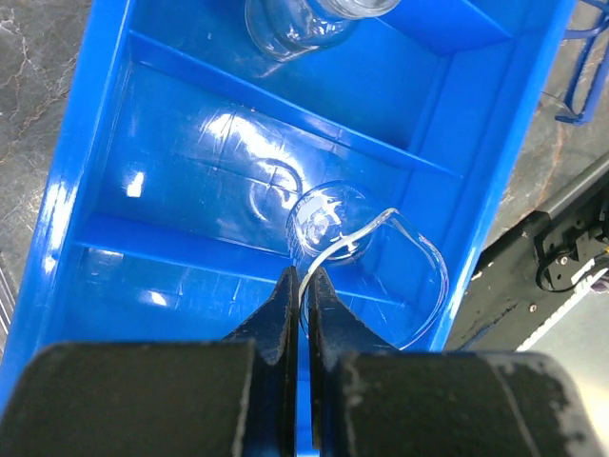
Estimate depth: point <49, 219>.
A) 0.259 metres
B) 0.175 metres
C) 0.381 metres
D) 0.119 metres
D
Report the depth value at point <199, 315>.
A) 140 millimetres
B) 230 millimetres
B
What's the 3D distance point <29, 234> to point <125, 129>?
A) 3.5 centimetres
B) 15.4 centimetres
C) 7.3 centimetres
C
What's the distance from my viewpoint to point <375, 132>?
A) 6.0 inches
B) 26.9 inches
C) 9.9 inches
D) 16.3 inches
C
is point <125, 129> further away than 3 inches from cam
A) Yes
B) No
A
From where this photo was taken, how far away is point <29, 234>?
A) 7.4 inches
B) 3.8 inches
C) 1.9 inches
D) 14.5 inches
A
